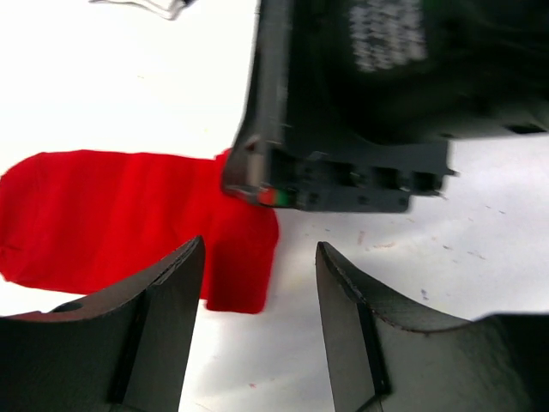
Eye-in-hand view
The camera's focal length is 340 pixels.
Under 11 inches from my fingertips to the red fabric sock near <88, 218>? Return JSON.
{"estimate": true}
